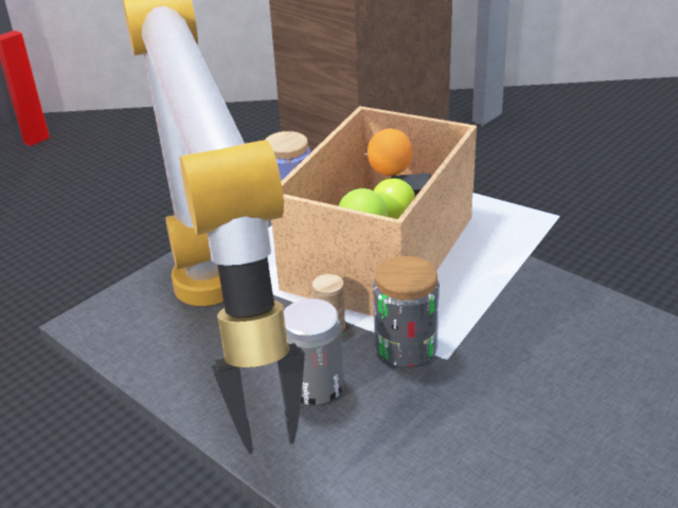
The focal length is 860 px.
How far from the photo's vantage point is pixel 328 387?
1082 mm

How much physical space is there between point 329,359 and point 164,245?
193.6 centimetres

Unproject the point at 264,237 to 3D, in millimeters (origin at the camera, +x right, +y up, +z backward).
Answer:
(-72, 16, -834)

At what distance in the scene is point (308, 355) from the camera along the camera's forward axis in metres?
1.043

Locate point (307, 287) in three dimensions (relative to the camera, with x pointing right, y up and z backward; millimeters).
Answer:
(-46, -49, -1267)

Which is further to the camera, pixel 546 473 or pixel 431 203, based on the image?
pixel 431 203

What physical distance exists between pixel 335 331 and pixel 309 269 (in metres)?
0.209

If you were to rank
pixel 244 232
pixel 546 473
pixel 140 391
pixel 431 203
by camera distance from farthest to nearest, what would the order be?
pixel 431 203 → pixel 140 391 → pixel 546 473 → pixel 244 232

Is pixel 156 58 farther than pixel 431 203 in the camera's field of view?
No

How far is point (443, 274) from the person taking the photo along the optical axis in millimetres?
1314

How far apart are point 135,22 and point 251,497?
60.9 centimetres

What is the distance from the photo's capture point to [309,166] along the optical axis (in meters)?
1.285

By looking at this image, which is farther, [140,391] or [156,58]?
[140,391]

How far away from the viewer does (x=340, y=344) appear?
3.511ft

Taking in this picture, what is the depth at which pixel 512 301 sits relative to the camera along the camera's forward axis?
1.256m

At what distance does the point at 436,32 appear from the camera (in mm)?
2600

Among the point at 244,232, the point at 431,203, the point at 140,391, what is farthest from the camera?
the point at 431,203

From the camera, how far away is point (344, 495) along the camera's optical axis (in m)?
0.979

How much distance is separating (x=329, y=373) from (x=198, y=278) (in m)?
0.300

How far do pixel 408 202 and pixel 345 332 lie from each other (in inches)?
8.31

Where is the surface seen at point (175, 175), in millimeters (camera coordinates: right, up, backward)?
(-228, 110, -1195)

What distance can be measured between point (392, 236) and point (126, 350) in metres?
0.405

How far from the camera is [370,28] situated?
2.358 metres
